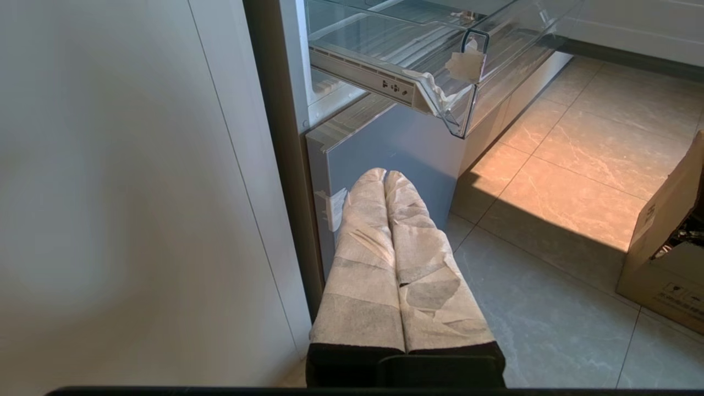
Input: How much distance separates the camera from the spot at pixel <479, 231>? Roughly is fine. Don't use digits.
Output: one thousand three hundred sixty-two millimetres
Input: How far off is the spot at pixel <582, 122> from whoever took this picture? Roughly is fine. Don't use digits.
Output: one thousand eight hundred millimetres
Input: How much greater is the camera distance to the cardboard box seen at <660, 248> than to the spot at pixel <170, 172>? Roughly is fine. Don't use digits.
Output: five hundred seventy-seven millimetres
